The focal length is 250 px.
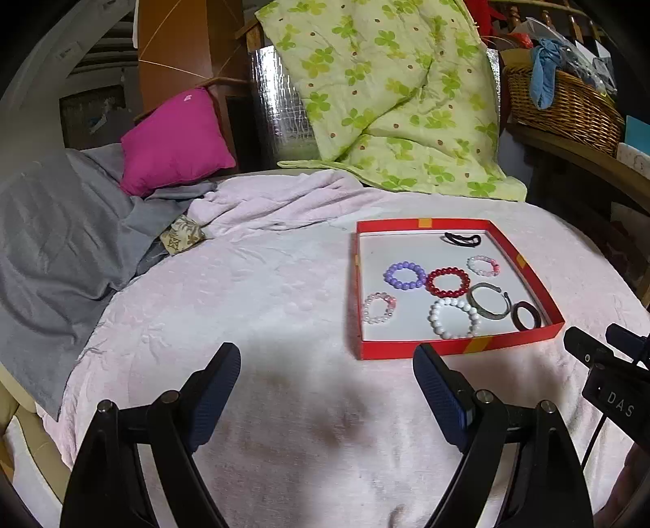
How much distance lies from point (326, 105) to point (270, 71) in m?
0.319

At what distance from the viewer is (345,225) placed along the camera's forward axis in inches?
20.48

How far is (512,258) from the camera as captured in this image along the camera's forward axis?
324 millimetres

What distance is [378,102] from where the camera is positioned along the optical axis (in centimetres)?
68.8

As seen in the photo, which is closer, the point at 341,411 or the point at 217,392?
the point at 217,392

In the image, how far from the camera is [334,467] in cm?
16.4

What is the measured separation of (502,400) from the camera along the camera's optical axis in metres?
0.177

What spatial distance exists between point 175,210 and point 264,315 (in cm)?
46.1

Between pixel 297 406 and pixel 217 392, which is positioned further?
pixel 297 406

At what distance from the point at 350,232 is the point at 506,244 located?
0.295 metres

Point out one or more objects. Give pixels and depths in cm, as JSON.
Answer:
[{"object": "magenta cushion", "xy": [175, 140], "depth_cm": 57.4}]

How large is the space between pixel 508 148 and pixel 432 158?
486 mm

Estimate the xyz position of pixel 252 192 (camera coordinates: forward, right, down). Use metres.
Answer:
(0.589, -0.183, -0.220)

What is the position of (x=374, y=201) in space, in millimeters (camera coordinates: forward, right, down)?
(601, 125, -196)

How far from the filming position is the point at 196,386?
76 mm

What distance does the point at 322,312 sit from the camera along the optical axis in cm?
31.1

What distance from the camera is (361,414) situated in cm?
20.1
